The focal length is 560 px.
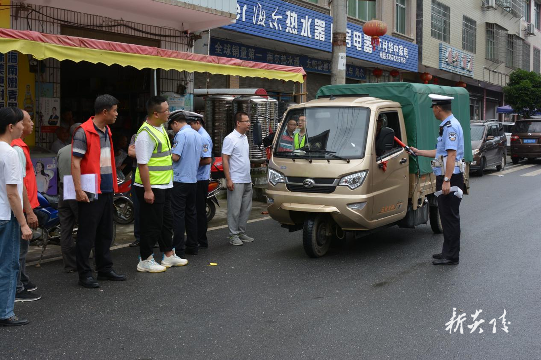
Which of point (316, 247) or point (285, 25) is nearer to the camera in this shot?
point (316, 247)

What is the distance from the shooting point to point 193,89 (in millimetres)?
12430

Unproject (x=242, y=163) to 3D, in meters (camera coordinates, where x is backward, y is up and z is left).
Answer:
(-7.77, 0.23, 0.39)

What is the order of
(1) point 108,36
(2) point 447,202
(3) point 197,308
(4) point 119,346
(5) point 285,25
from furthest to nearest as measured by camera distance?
1. (5) point 285,25
2. (1) point 108,36
3. (2) point 447,202
4. (3) point 197,308
5. (4) point 119,346

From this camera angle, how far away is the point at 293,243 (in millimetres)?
7902

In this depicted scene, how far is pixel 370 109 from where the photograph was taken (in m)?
6.96

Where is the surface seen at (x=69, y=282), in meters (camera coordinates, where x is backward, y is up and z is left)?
(-5.96, -1.10, 2.15)

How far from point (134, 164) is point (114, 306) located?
3336 millimetres

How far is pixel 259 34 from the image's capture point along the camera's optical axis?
48.3ft

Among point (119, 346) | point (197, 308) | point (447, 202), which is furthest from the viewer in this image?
point (447, 202)

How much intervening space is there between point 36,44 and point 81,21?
3.53 metres

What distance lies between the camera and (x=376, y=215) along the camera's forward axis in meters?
6.76

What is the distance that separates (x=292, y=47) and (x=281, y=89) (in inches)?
64.7

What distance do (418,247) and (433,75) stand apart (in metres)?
22.4

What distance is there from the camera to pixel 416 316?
4.84m

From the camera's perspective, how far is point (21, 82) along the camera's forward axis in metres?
9.66

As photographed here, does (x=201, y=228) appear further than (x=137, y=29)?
No

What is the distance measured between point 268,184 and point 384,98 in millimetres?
2070

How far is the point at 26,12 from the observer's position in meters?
9.57

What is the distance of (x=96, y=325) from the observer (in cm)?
463

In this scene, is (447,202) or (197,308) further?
(447,202)

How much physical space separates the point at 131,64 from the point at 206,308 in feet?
14.9

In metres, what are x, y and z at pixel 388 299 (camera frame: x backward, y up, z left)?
(-5.31, -1.14, -1.12)
